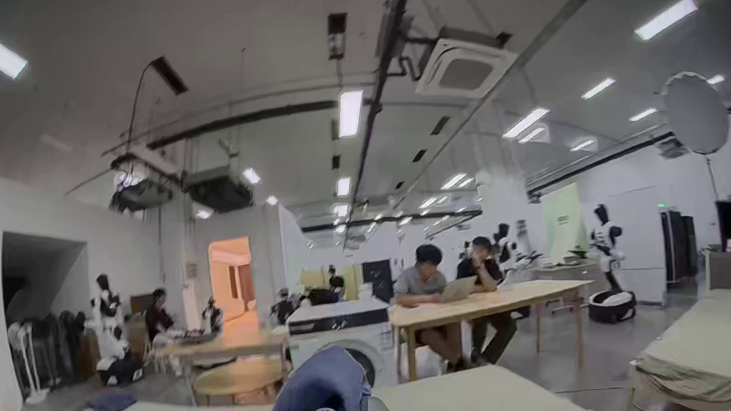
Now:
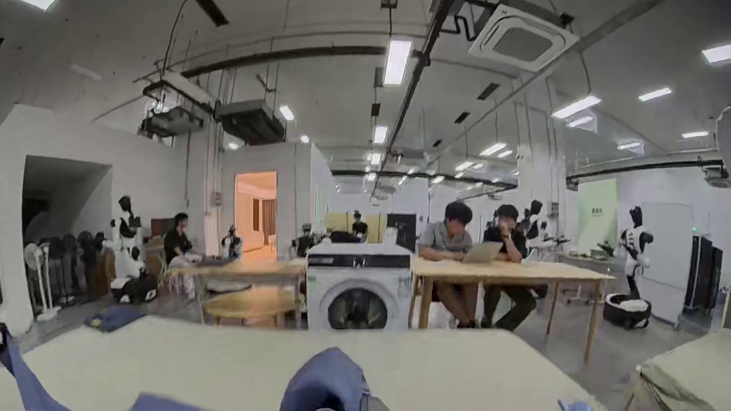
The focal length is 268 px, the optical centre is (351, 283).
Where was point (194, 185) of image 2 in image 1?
[169, 259]
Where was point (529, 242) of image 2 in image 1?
[502, 266]
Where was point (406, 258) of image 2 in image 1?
[383, 311]
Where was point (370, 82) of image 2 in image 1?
[328, 135]
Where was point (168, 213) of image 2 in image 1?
[146, 289]
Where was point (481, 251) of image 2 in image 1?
[456, 288]
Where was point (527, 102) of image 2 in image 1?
[479, 128]
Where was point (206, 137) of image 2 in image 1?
[176, 208]
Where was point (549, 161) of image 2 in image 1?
[508, 181]
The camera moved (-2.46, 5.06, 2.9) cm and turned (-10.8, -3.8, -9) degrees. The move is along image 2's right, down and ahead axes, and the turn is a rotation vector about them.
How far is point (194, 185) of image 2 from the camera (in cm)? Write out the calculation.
In image 1: (169, 259)
Lens distortion: too large to triangulate
Depth by eye ~ 536.3 cm
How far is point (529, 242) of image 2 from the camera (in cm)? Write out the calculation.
In image 1: (502, 266)
Lens distortion: too large to triangulate
Depth by eye ~ 359.0 cm
